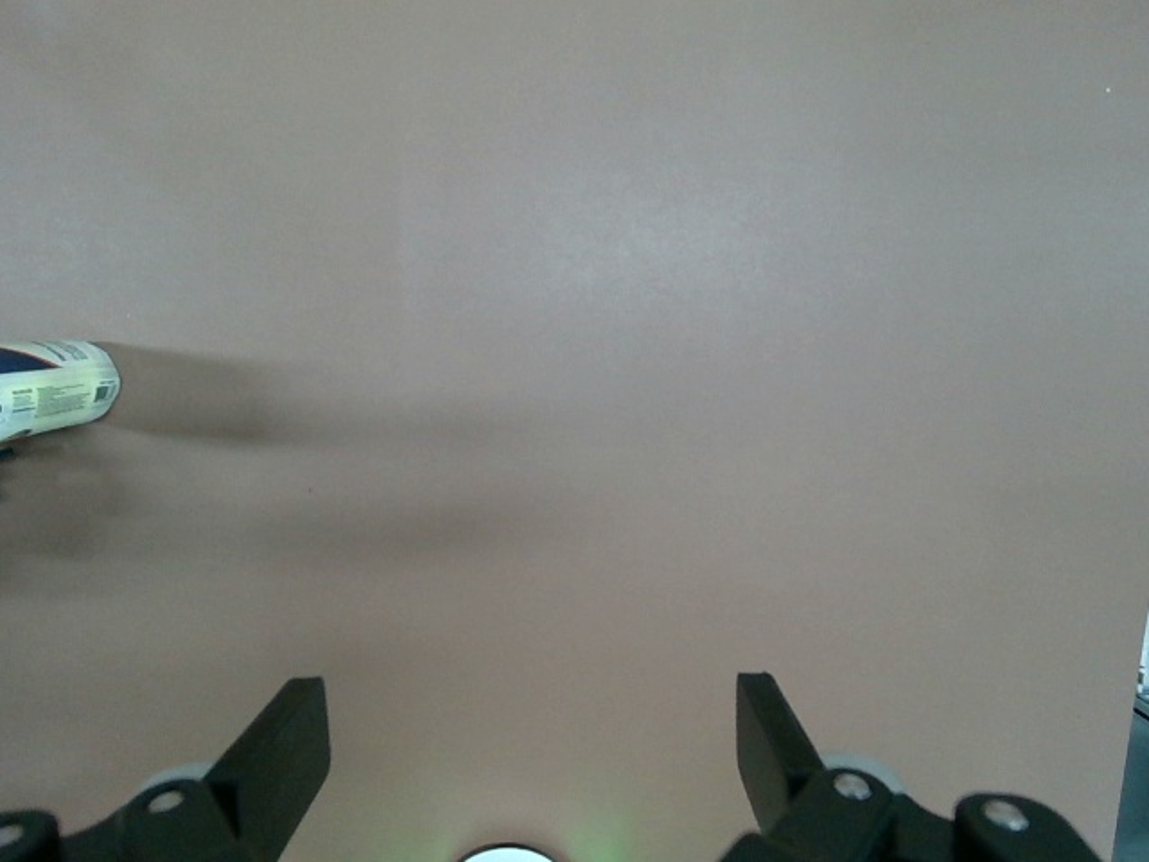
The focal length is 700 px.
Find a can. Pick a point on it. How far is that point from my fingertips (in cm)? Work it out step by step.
Where the fingertips would meet: at (533, 686), depth ≈ 16.4 cm
Can: at (54, 387), depth ≈ 52.9 cm
Ahead = object depth − fingertip depth = 52.9 − 16.4 = 36.5 cm
Right of the fingertips ≈ -39.2 cm
Down from the fingertips ≈ -9.6 cm
Distance = √(ahead² + right² + down²) = √(36.5² + (-39.2)² + (-9.6)²) = 54.4 cm
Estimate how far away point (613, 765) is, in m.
0.720
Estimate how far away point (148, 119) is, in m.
0.588
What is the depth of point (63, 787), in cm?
68.9
